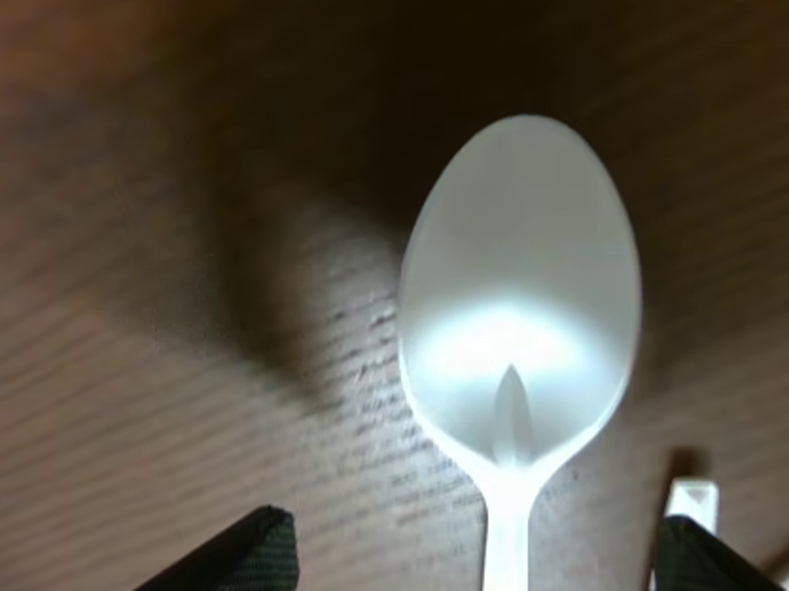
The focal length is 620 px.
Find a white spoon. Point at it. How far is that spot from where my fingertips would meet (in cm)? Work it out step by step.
Where the fingertips would meet: pixel (469, 560), depth ≈ 9.5 cm
White spoon: pixel (521, 269), depth ≈ 9.4 cm
Ahead = object depth - fingertip depth = 9.4 - 9.5 = -0.1 cm
Right of the fingertips ≈ 0.8 cm
Down from the fingertips ≈ -4.5 cm
Straight-line distance = √(ahead² + right² + down²) = √((-0.1)² + 0.8² + (-4.5)²) = 4.6 cm
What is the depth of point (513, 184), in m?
0.090
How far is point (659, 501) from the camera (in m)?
0.124
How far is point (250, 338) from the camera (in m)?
0.106
